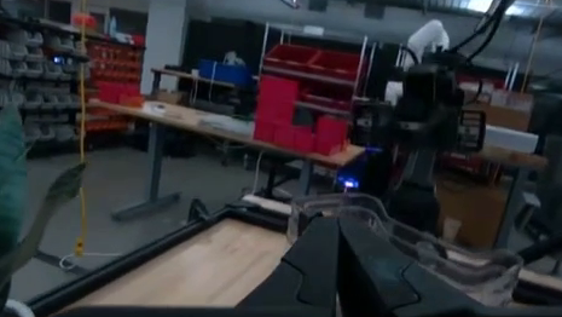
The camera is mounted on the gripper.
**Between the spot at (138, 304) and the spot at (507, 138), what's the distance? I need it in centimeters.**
Roughly 214.5 cm

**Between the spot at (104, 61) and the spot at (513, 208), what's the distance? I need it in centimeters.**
Roughly 416.2 cm

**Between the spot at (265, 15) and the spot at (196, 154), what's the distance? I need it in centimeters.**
Roughly 200.3 cm

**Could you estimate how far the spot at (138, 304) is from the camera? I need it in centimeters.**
Roughly 48.9 cm

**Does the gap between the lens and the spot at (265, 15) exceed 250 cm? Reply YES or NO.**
YES

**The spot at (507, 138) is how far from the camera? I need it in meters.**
Roughly 2.071 m

